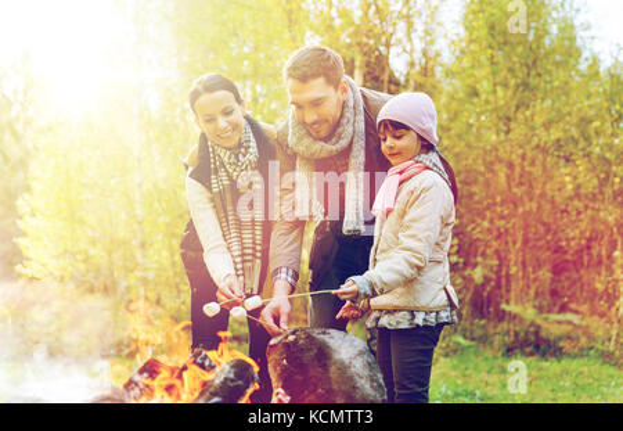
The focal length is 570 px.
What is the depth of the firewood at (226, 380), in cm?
237.7
